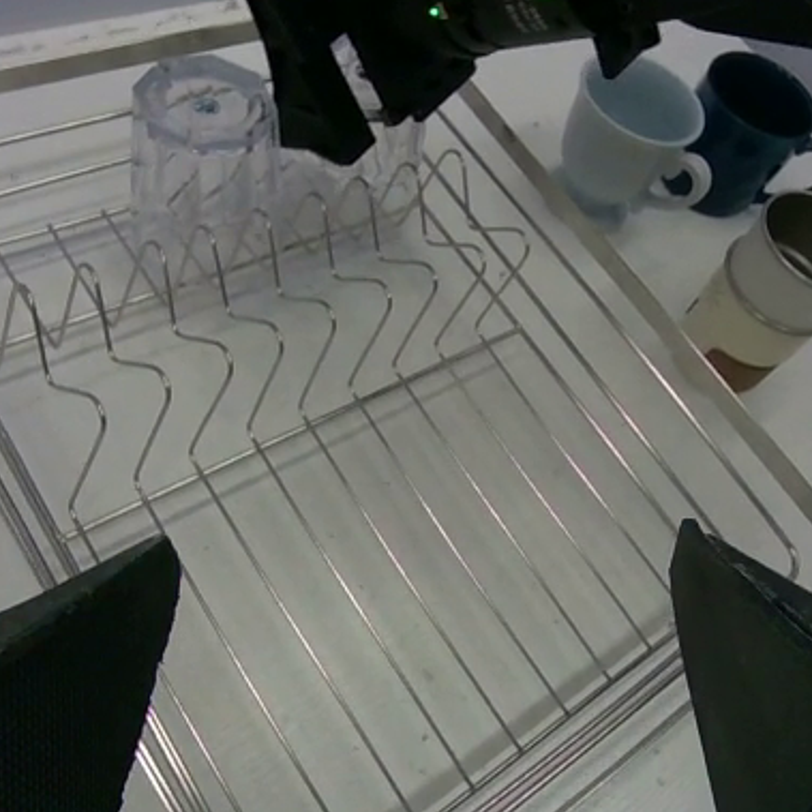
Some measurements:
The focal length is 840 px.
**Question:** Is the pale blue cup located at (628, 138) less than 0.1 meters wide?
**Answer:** Yes

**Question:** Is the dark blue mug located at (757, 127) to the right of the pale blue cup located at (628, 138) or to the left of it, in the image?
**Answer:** right

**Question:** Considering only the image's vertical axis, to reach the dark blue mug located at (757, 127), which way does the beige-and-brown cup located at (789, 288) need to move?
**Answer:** up

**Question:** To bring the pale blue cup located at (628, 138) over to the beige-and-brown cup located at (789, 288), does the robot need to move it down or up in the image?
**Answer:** down

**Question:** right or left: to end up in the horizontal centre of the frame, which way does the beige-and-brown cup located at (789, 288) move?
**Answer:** left

